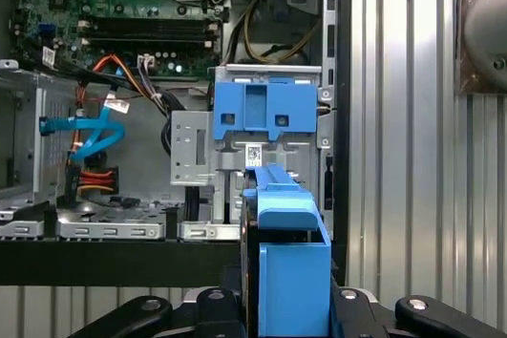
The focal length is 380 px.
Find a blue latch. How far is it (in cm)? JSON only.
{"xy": [294, 268], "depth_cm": 10.9}
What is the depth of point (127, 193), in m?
0.461
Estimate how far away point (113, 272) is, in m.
0.291
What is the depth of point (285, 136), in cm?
30.8
